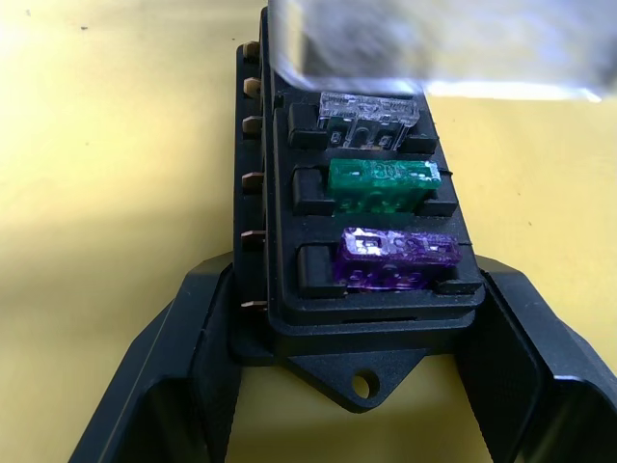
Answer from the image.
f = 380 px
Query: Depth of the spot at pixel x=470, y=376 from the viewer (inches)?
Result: approx. 3.1 inches
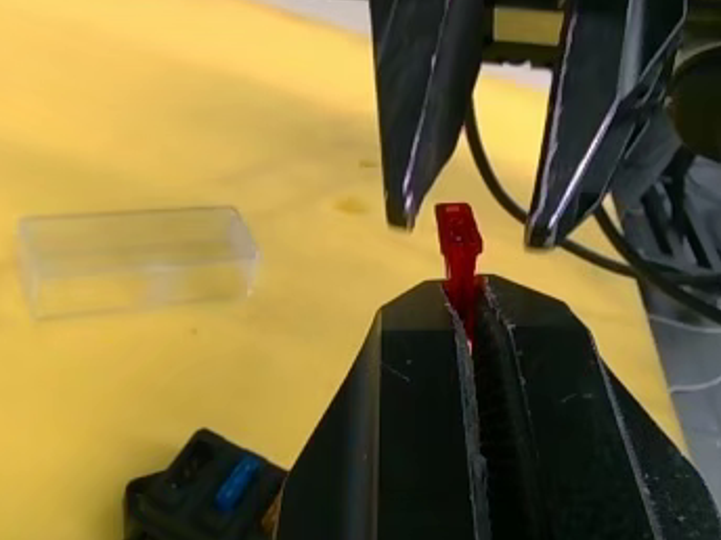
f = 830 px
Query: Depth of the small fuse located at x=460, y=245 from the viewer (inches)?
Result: approx. 3.7 inches
